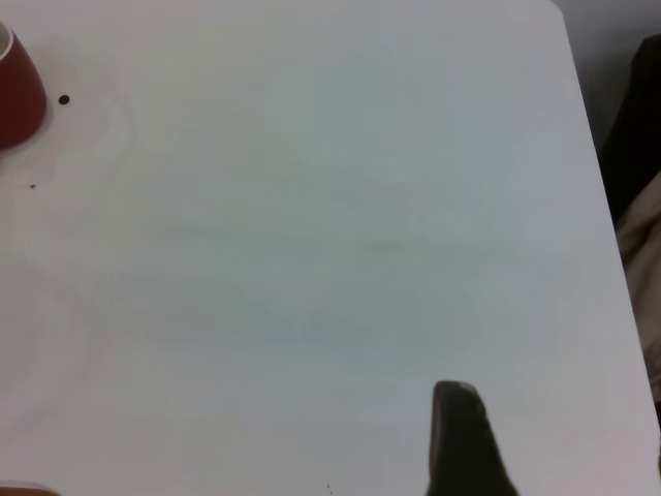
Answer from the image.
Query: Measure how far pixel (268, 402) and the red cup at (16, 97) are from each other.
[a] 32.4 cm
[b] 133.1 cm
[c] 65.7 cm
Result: [a] 32.4 cm
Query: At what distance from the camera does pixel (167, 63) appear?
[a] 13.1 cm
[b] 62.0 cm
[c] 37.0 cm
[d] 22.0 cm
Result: [b] 62.0 cm
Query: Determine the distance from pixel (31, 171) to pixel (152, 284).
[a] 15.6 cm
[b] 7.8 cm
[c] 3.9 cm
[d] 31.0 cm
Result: [a] 15.6 cm
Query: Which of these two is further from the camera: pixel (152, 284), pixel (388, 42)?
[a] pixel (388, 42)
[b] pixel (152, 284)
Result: [a] pixel (388, 42)
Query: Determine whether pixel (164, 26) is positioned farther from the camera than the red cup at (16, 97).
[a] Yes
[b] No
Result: [a] Yes
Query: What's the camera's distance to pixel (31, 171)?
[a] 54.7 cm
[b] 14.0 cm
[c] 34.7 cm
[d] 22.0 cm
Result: [a] 54.7 cm
